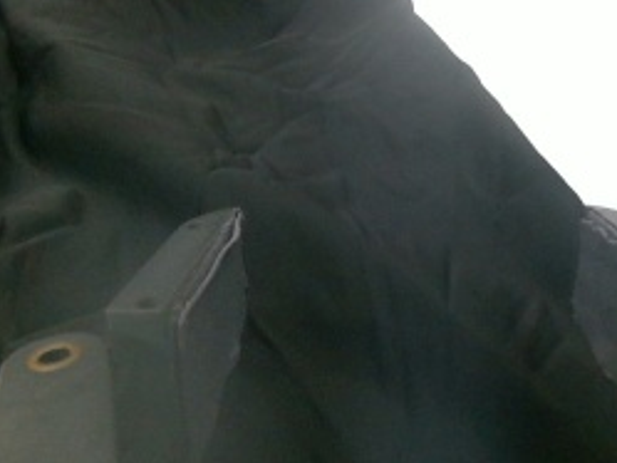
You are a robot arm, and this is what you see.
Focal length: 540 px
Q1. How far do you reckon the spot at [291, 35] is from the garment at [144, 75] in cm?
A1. 5.5 centimetres

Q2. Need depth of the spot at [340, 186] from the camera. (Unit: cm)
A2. 16.3 centimetres

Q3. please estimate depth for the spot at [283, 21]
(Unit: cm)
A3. 20.8 centimetres

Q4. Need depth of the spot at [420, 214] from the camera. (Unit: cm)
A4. 15.3 centimetres

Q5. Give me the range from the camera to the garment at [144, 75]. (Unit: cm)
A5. 19.7 centimetres

